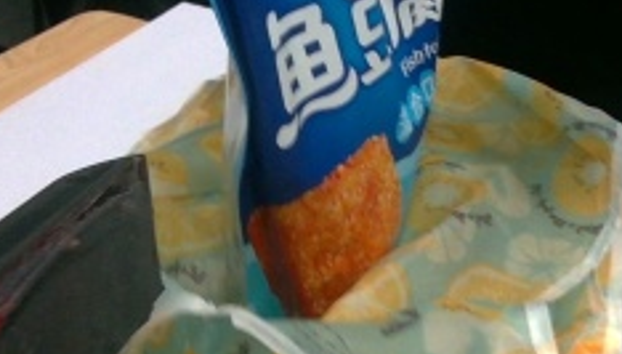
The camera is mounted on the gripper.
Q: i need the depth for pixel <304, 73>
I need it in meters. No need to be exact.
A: Around 0.18 meters
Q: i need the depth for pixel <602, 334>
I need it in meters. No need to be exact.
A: Around 0.25 meters
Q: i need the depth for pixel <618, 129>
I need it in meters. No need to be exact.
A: Around 0.26 meters
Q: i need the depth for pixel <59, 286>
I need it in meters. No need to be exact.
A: Around 0.07 meters
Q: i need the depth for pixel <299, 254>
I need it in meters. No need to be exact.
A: Around 0.21 meters
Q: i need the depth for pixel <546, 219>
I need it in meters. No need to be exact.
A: Around 0.28 meters
